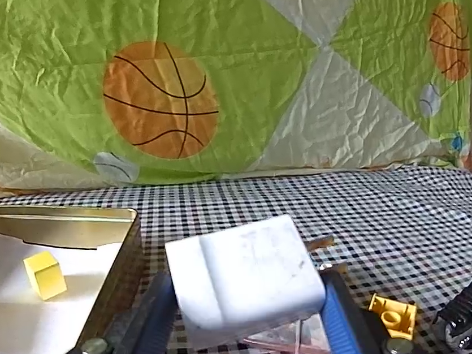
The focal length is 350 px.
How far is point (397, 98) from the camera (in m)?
0.552
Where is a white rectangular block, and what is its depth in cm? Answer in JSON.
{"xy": [242, 281], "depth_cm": 10.8}
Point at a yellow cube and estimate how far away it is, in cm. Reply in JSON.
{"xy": [44, 273], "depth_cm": 23.6}
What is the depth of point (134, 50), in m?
0.395
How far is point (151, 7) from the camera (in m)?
0.381
